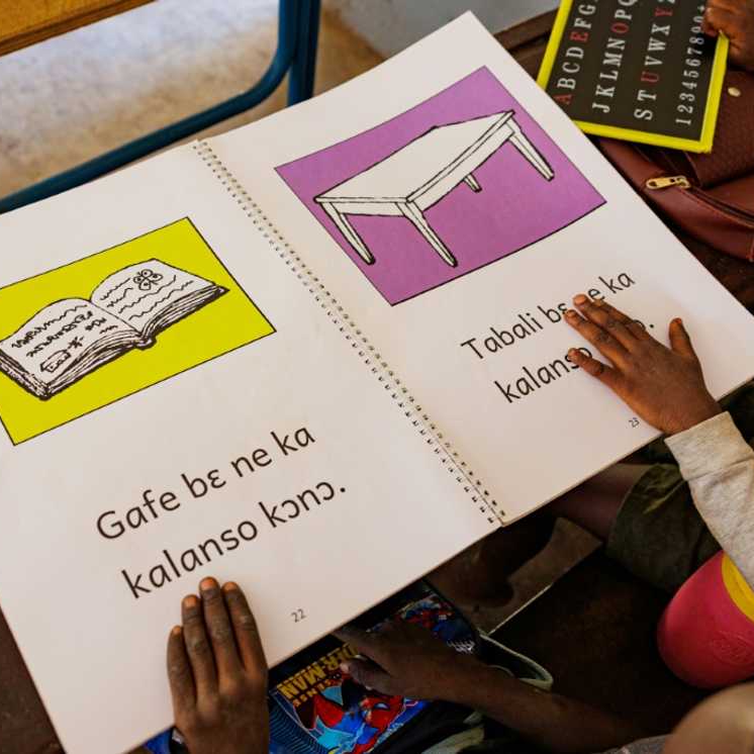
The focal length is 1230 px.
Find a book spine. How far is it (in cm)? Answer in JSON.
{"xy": [355, 341], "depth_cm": 87.3}
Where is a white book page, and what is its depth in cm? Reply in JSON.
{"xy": [157, 437], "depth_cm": 81.2}
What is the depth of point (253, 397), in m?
0.836
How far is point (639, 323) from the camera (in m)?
0.915
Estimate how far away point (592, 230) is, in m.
0.965
